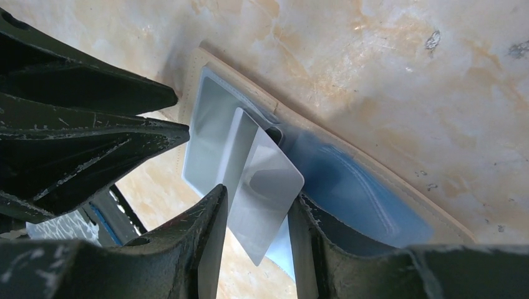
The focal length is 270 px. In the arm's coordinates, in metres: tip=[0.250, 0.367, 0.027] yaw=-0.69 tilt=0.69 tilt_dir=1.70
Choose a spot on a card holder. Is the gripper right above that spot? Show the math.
Card holder: pixel (367, 187)
Where the gripper would land: (257, 188)
Offset right in the image ≈ 0.054 m
Offset up in the image ≈ 0.013 m
Image right, in the arm's axes = (cos(yaw), sin(yaw)) = (cos(-0.69), sin(-0.69)) = (0.771, -0.637)
Image up, in the arm's axes = (-sin(yaw), cos(yaw)) = (0.637, 0.771)
Move = offset right × image right + offset up × image up = 0.054 × (0.771, -0.637) + 0.013 × (0.637, 0.771) = (0.050, -0.024) m
Goal = tip + move = (0.250, 0.367) + (0.050, -0.024) = (0.300, 0.343) m
Distance to move = √(0.050² + (-0.024)²) = 0.055 m
Lined up (within 0.02 m)? 0.055 ≥ 0.02, so no
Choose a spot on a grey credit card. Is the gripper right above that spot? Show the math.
Grey credit card: pixel (267, 180)
Where the gripper would land: (257, 188)
Offset right in the image ≈ 0.011 m
Offset up in the image ≈ 0.012 m
Image right, in the arm's axes = (cos(yaw), sin(yaw)) = (cos(-0.69), sin(-0.69)) = (0.771, -0.637)
Image up, in the arm's axes = (-sin(yaw), cos(yaw)) = (0.637, 0.771)
Move = offset right × image right + offset up × image up = 0.011 × (0.771, -0.637) + 0.012 × (0.637, 0.771) = (0.016, 0.002) m
Goal = tip + move = (0.250, 0.367) + (0.016, 0.002) = (0.266, 0.369) m
Distance to move = √(0.016² + 0.002²) = 0.016 m
Lined up (within 0.02 m)? 0.016 < 0.02, so yes
